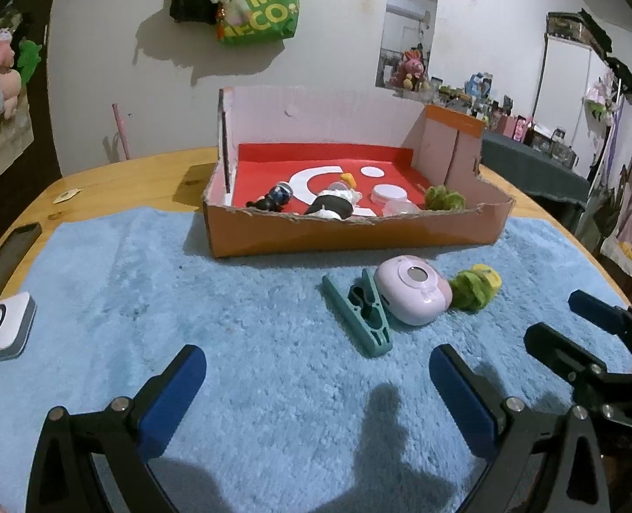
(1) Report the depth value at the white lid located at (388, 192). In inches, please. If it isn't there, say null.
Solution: Approx. 10.9 inches.
